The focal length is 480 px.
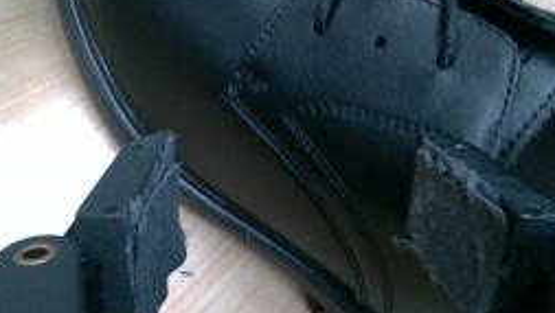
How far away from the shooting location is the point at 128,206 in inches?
2.90

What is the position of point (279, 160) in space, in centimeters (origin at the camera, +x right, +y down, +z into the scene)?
(0.0, 0.1, 14.0)

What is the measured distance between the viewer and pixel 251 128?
0.141 m

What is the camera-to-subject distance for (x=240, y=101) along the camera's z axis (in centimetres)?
14.1

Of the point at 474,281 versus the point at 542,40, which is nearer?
the point at 474,281

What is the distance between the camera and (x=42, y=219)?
16.0cm

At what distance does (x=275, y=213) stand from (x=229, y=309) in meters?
0.046

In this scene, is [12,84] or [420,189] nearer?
[420,189]

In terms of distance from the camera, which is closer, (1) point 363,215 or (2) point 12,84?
(1) point 363,215

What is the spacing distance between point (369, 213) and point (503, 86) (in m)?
0.046

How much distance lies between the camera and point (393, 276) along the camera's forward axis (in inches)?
4.83

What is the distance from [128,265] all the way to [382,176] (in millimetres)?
61

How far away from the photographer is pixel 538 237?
2.80 inches

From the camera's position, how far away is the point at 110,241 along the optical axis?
0.071 meters

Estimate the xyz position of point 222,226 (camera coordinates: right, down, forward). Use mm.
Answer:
(-21, 27, 183)

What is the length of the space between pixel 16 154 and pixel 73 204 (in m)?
0.027

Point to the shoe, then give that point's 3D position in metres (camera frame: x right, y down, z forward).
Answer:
(354, 97), at (0.020, -0.016, 0.129)

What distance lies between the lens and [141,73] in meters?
0.163
